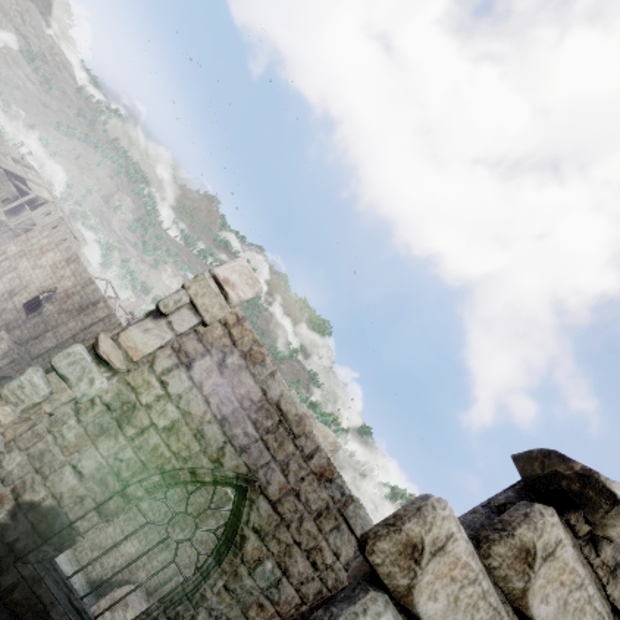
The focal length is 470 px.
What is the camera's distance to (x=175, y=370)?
22.6 ft

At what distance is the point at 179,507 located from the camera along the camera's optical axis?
94.1ft

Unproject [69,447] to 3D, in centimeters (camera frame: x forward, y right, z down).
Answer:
(630, -343, 197)

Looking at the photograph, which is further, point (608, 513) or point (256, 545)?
point (256, 545)

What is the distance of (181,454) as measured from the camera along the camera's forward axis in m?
6.82

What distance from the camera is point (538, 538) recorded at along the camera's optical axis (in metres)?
1.96

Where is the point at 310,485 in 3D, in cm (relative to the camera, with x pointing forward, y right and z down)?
(746, -2, 285)

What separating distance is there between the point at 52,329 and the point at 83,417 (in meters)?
32.2

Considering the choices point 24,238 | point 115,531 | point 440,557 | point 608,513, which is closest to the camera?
point 440,557

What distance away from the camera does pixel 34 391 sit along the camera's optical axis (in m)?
4.32

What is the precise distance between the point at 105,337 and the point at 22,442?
258cm

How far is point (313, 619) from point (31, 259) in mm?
42191

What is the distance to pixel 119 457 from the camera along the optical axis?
6521 mm

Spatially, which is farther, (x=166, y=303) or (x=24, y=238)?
(x=24, y=238)

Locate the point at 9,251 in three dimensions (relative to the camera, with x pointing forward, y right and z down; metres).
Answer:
(36.69, -24.69, -4.66)

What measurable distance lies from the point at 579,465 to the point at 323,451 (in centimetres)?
577

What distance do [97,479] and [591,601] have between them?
621 cm

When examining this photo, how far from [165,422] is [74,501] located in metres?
1.65

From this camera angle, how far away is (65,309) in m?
34.9

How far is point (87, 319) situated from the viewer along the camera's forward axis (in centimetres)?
3428

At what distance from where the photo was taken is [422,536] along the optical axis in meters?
1.78

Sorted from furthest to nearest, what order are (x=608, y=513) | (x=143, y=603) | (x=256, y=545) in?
(x=143, y=603), (x=256, y=545), (x=608, y=513)

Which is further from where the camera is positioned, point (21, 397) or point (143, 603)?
point (143, 603)
